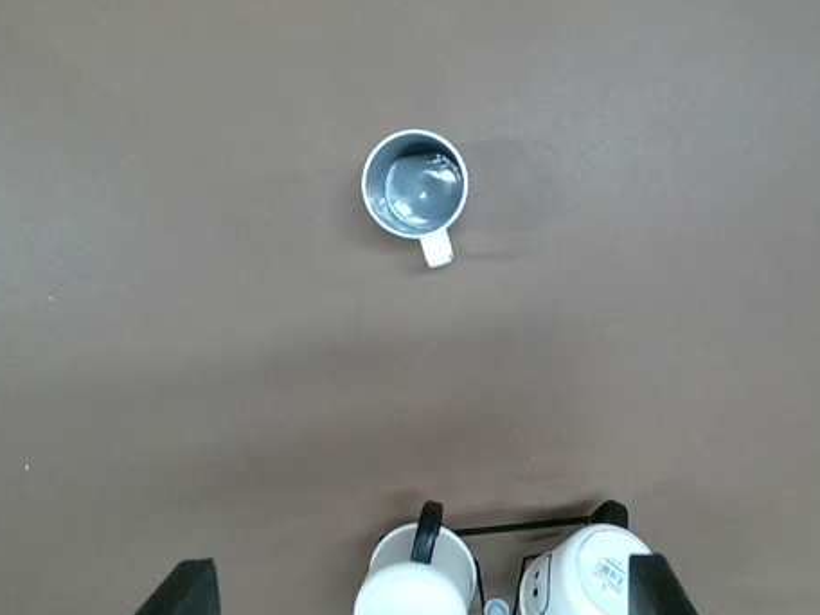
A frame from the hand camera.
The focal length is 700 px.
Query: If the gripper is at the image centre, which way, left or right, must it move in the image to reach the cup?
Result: Right.
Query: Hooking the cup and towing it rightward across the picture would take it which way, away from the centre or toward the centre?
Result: Away from the centre.
